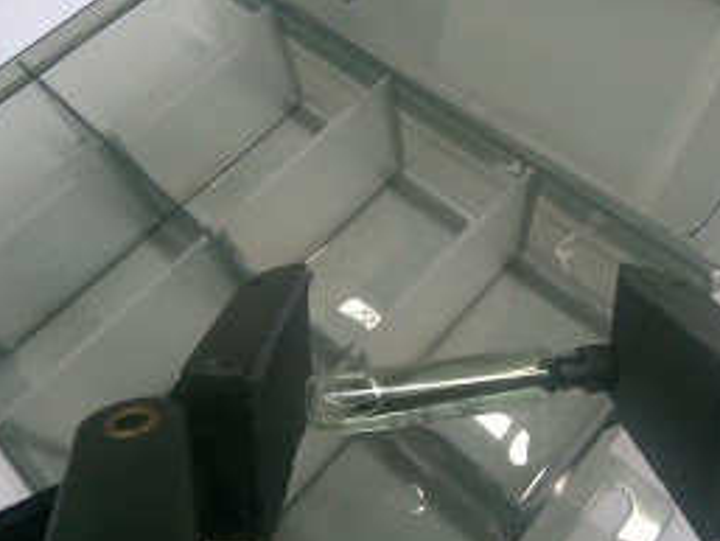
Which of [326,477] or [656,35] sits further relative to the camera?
[656,35]

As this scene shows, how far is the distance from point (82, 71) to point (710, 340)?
0.660 feet

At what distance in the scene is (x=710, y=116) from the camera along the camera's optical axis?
0.190 m

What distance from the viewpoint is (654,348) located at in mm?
79

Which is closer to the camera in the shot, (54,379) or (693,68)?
(54,379)

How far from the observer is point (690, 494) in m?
0.072

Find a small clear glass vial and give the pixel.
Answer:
[438,388]

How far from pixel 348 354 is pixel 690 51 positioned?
6.52 inches

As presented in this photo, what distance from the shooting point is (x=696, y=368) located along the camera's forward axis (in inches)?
2.77

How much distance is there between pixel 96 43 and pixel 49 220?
6.5 cm

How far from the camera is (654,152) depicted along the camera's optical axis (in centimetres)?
18.7

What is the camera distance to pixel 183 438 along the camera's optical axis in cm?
6.5

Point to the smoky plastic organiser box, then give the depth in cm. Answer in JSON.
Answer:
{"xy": [68, 231], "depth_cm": 18.3}

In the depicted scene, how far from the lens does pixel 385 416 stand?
3.28 inches

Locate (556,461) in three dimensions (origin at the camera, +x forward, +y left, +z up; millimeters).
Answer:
(152, -51, -49)

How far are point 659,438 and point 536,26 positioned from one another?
18.0 cm

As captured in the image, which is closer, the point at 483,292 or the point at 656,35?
the point at 483,292

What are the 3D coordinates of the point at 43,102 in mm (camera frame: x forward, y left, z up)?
(202, 100, 53)

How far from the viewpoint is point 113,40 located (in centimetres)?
20.8
